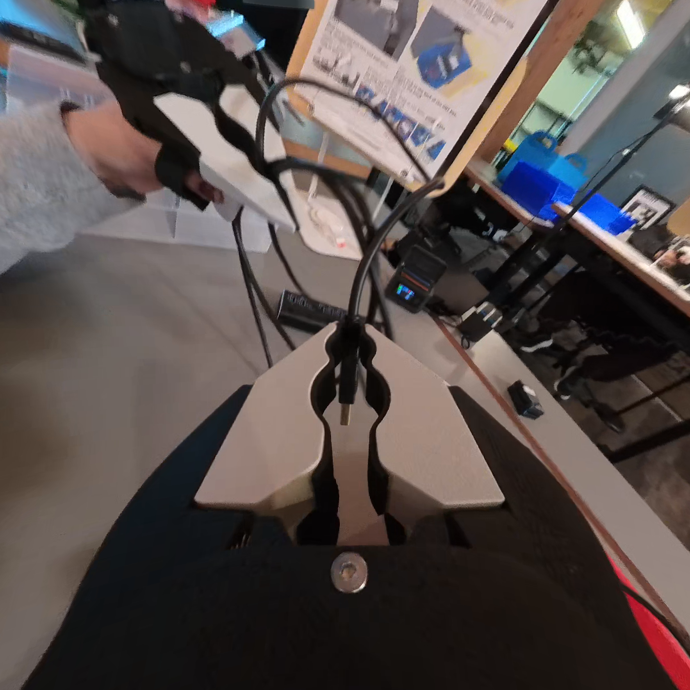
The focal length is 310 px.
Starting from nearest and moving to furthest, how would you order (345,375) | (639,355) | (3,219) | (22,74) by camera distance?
(345,375)
(3,219)
(22,74)
(639,355)

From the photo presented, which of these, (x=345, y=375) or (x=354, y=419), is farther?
(x=354, y=419)

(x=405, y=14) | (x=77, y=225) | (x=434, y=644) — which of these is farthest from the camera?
(x=405, y=14)

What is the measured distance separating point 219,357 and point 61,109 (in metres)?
0.223

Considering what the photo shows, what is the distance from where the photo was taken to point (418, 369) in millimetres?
103

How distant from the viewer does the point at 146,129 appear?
186mm

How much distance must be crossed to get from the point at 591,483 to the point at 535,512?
0.572 meters

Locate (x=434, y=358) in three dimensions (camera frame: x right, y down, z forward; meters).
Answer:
(0.149, 0.023, 0.516)

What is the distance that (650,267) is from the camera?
1.372 metres

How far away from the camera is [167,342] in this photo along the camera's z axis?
0.331 m

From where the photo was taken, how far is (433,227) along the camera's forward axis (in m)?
2.792

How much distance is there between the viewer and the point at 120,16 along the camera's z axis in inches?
7.58

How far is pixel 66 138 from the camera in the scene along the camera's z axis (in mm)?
233

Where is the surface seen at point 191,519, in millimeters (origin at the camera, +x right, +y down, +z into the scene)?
(-30, 34, 61)

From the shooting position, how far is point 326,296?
50.3 centimetres

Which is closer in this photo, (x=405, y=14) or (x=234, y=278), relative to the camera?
(x=234, y=278)

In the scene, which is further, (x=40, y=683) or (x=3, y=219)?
(x=3, y=219)

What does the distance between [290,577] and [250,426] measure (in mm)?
40

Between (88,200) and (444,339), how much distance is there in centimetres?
50.7

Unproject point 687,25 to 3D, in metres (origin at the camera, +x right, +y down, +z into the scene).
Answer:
(2.794, -2.591, 2.566)

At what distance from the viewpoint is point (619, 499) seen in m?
0.478

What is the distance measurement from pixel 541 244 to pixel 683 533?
182.8 centimetres

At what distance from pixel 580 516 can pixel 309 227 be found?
0.624 metres
